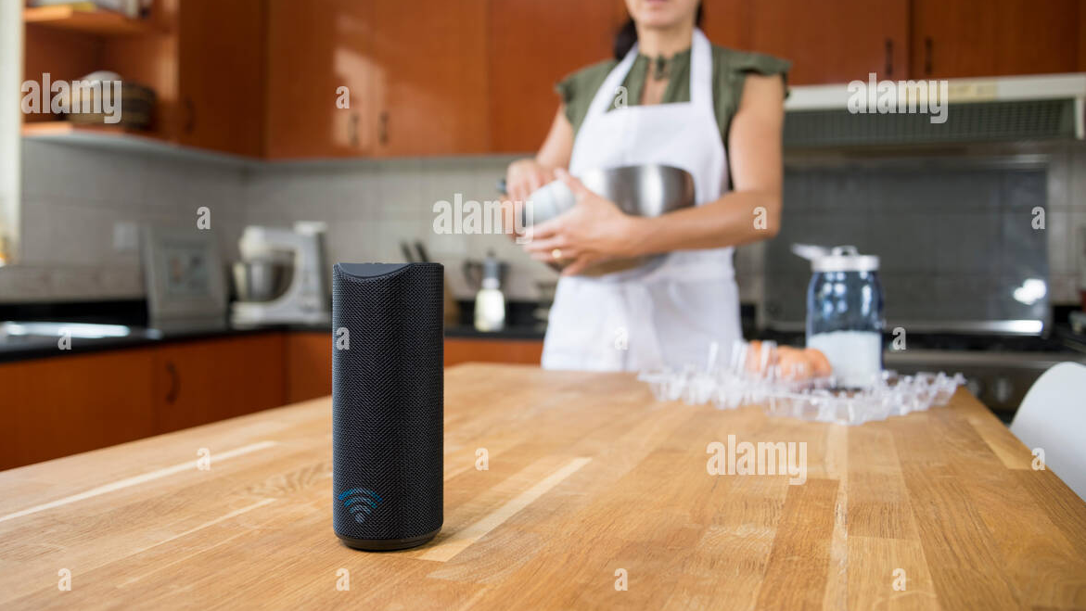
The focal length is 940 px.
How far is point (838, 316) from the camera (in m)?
1.339
